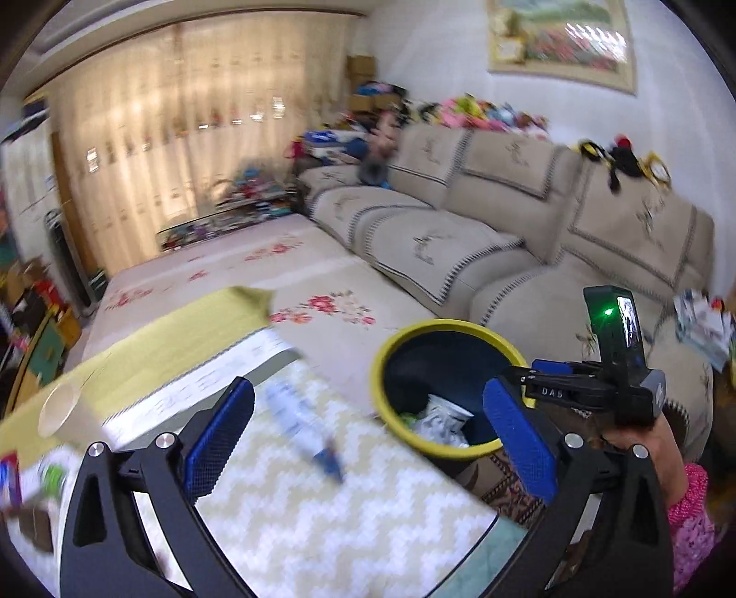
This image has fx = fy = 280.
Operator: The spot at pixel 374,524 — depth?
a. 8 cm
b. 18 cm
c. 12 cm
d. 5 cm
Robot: b.
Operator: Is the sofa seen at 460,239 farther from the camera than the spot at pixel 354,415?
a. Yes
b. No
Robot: a.
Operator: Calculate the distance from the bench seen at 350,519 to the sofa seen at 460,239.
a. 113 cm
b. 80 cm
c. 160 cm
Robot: a.
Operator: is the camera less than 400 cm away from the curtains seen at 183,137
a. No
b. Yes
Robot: b.
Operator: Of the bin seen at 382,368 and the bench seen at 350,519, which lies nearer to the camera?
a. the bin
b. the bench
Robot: b.
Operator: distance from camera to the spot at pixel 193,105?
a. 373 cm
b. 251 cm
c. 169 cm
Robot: c.
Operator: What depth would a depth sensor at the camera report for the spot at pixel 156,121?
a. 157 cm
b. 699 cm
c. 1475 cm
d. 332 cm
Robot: a.
